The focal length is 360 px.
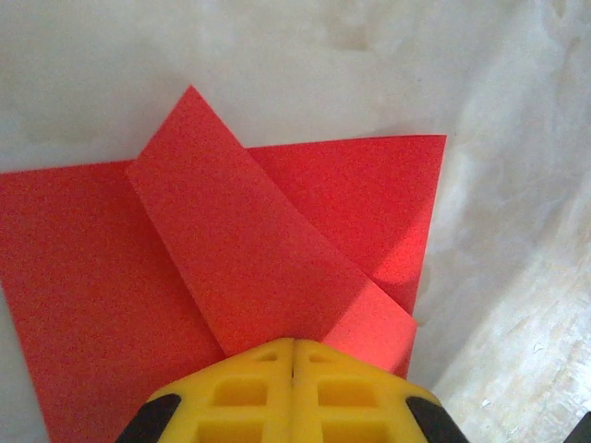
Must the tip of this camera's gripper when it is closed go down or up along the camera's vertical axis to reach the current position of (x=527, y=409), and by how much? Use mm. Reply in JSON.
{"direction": "down", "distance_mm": 92}

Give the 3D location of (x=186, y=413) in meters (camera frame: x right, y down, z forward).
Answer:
(-0.017, 0.030, 0.058)

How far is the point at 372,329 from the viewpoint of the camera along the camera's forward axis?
10.7 centimetres

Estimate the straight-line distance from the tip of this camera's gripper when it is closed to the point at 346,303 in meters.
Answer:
0.020

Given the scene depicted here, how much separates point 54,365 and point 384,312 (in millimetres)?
82

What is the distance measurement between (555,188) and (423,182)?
9.8 cm

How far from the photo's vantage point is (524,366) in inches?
8.35

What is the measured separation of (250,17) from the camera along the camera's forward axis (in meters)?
0.062

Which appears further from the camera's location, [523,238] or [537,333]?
[537,333]

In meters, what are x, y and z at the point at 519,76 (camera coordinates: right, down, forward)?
(0.073, -0.047, 0.113)

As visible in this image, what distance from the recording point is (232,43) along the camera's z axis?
0.203 feet

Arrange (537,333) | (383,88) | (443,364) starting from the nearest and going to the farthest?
(383,88) < (443,364) < (537,333)

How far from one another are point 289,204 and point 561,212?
0.517 ft

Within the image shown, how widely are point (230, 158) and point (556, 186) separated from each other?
15.5cm

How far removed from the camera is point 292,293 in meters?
0.085

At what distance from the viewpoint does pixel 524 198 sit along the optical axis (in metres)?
0.143

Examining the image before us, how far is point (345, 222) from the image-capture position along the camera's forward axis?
88mm

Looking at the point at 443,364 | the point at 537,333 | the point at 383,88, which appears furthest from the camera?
the point at 537,333

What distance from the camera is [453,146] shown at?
10.6cm

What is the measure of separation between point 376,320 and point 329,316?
0.064 ft

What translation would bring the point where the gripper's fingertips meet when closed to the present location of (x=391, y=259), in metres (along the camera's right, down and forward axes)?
(0.027, -0.024, 0.008)

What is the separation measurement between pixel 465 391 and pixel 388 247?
0.391ft

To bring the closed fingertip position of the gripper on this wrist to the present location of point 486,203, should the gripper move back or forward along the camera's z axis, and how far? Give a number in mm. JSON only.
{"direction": "forward", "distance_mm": 33}

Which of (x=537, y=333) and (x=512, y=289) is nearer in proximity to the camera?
(x=512, y=289)

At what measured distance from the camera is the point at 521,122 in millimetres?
123

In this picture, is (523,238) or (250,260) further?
(523,238)

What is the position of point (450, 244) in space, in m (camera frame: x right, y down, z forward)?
(0.054, 0.007, 0.122)
